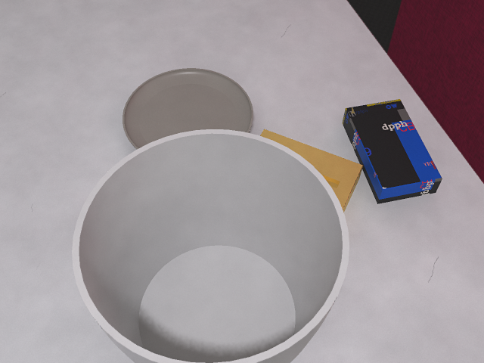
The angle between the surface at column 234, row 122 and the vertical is 89°.
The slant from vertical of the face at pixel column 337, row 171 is 90°.
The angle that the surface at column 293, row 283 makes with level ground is 78°.
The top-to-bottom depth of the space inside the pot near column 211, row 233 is 0.133 m.
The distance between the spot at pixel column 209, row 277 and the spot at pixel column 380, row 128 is 0.232 m.
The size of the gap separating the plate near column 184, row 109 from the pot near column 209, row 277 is 0.084 m.
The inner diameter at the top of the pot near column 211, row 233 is 0.174 m.
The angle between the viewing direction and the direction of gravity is 36°.
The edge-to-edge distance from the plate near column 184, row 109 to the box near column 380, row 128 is 0.096 m.
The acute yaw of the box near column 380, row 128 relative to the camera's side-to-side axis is 77°.
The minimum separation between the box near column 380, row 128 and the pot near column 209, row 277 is 0.115 m.
